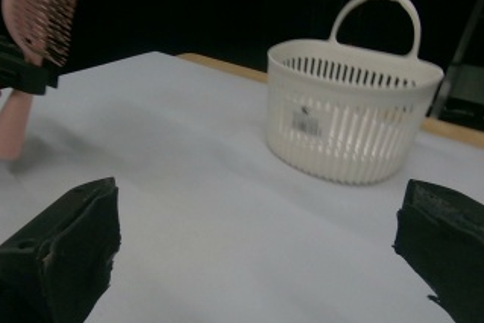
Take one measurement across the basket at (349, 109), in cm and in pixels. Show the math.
Real size: about 14.6 cm
Edges: (267, 90), (437, 90)
Size in pixels = 437 - 267 = 170 px
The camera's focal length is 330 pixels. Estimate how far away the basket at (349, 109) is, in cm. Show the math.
Depth = focal length * real size / size in pixels = 330 * 14.6 / 170 = 28.3 cm
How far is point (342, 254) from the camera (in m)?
0.250
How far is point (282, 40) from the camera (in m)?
1.523
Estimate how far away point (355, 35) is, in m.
1.850
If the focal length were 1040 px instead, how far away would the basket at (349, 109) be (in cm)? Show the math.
Depth = focal length * real size / size in pixels = 1040 * 14.6 / 170 = 89.3 cm
